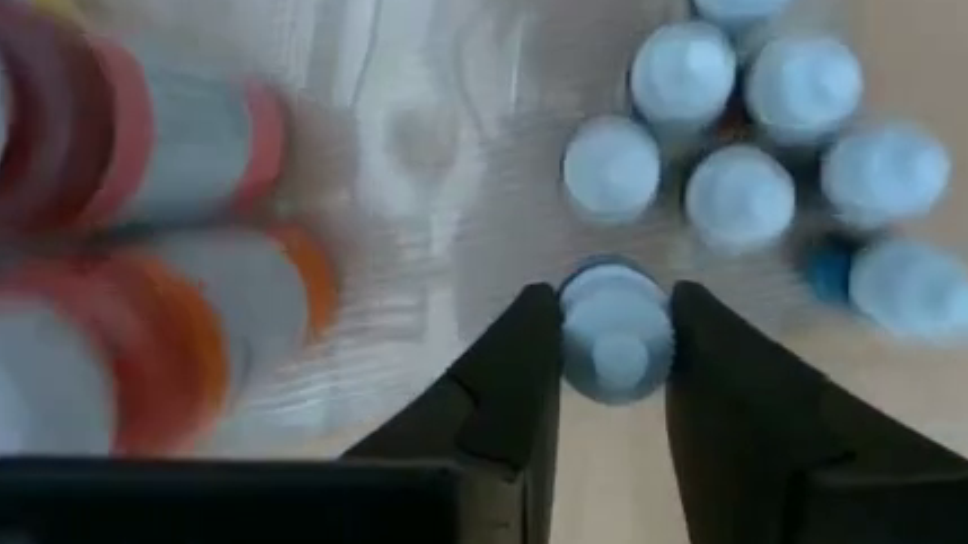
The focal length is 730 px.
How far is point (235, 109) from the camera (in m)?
0.142
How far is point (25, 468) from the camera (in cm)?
3.6
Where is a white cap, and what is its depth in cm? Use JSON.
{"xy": [912, 281], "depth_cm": 13.8}
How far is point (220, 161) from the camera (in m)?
0.132
